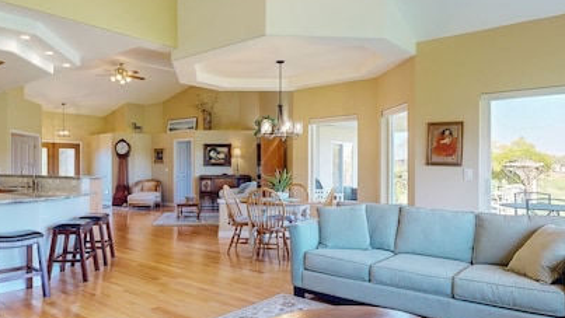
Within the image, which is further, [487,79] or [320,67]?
[320,67]

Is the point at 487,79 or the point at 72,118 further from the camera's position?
the point at 72,118

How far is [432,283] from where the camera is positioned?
128 inches

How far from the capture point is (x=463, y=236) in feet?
12.4

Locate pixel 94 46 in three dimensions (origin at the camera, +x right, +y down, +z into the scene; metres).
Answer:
(-2.46, -1.46, 5.18)

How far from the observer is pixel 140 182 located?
39.0 feet

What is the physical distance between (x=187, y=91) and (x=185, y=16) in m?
7.10

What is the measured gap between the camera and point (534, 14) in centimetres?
477

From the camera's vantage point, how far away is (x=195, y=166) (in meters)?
11.3

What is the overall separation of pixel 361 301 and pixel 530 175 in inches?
108

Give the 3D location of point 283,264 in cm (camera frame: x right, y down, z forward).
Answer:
(-1, 134, 532)

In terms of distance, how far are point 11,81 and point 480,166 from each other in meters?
6.49

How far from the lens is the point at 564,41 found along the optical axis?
15.4 feet

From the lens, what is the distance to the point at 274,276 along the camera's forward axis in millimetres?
4712

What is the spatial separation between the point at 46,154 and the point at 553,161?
40.1 ft

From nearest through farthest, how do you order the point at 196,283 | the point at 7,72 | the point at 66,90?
the point at 196,283
the point at 7,72
the point at 66,90

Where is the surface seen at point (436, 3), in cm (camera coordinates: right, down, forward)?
(170, -175, 499)

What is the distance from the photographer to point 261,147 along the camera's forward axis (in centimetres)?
1026

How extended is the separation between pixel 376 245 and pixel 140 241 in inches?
161

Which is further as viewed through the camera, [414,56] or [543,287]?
[414,56]

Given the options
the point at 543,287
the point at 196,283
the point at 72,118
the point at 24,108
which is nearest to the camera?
the point at 543,287

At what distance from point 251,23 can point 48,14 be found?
2119mm

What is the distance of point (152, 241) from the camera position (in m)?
6.62
